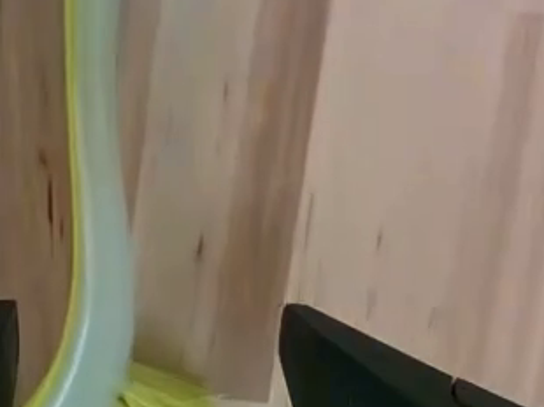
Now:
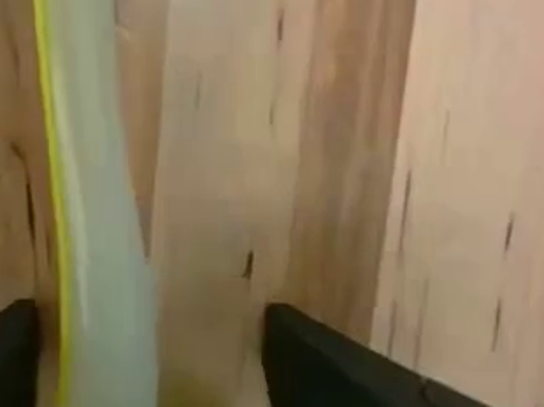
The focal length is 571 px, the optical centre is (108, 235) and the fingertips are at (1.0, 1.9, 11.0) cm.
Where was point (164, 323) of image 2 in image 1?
[139, 285]
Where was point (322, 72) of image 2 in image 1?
[254, 123]
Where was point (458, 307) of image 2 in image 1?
[343, 289]
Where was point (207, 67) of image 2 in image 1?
[177, 115]
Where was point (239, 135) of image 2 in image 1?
[196, 161]
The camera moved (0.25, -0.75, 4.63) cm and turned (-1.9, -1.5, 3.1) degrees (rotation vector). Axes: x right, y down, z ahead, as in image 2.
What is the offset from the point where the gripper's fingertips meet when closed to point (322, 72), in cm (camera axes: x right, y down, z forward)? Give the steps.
In image 1: (254, 123)
Lens distortion: small
Corrected for the turn = (254, 123) rotated by (1.9, 1.5, -3.1) degrees = (264, 94)
Disparity in x = 264 - 322 = -58 px
Pixels from centre = 264 - 108 = 156 px
Depth = (focal length × move right - pixels from centre × move ahead) / disparity = (571 × 0.25 - 156 × 4.63) / (-58) = (142.75 - 722.28) / (-58) = -579.53 / (-58) = 10.0 cm
Right of the camera = (x - centre x) × depth / focal length = (322 - 108) × 10.0 / 571 = 3.7 cm
Down from the camera = (y - centre y) × depth / focal length = (72 - 235) × 10.0 / 571 = -2.9 cm
Offset = (right, down, depth) - fingertips = (3.7, -2.9, 10.0) - (1.0, 1.9, 11.0) = (2.7, -4.8, -1.0) cm
Between the fingers? no
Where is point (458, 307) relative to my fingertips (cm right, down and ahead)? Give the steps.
In image 1: (343, 289)
Lens distortion: small
Corrected for the turn = (343, 289) rotated by (1.9, 1.5, -3.1) degrees = (362, 257)
Disparity in x = 362 - 458 = -96 px
Pixels from centre = 362 - 108 = 254 px
Depth = (focal length × move right - pixels from centre × move ahead) / disparity = (571 × 0.25 - 254 × 4.63) / (-96) = (142.75 - 1176.02) / (-96) = -1033.27 / (-96) = 10.8 cm
Right of the camera = (x - centre x) × depth / focal length = (458 - 108) × 10.8 / 571 = 6.6 cm
Down from the camera = (y - centre y) × depth / focal length = (307 - 235) × 10.8 / 571 = 1.4 cm
Offset = (right, down, depth) - fingertips = (6.6, 1.4, 10.8) - (1.0, 1.9, 11.0) = (5.6, -0.5, -0.2) cm
Between the fingers? no
